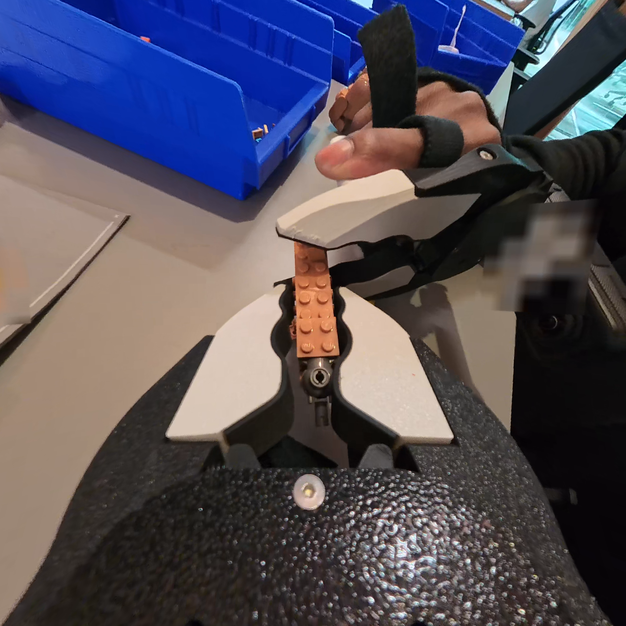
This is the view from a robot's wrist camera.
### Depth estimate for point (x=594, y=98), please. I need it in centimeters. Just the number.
334.5

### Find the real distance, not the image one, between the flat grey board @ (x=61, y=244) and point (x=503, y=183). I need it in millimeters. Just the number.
288

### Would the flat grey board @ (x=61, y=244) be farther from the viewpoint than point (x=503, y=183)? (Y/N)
Y

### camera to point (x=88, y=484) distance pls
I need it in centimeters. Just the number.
5.3

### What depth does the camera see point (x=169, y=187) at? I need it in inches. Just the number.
10.0

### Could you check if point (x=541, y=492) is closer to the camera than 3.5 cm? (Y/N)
N

